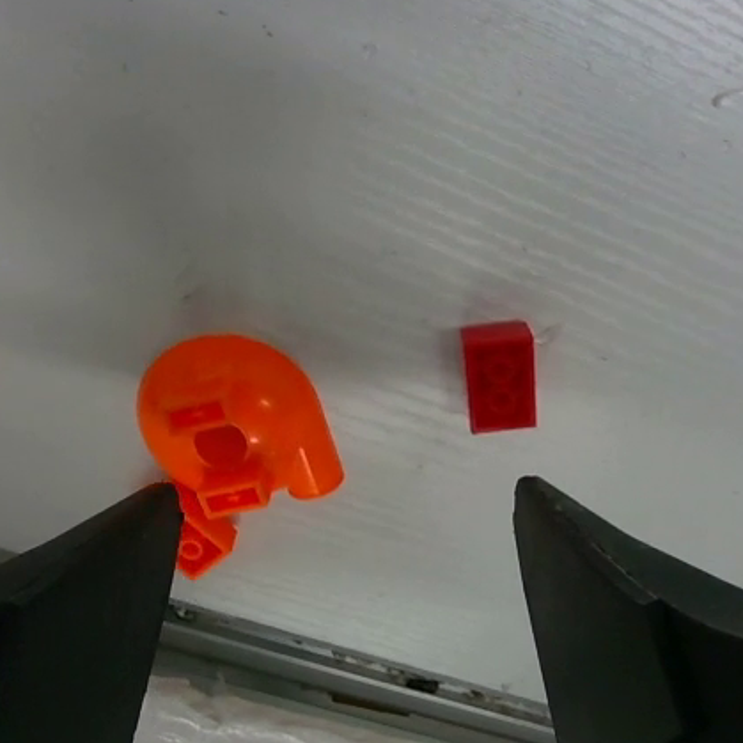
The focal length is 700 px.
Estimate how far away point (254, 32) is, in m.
0.138
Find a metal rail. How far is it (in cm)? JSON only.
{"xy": [332, 665], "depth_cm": 23.0}
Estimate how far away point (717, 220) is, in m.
0.154
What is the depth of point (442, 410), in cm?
17.7
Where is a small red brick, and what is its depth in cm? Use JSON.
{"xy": [499, 373], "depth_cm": 16.1}
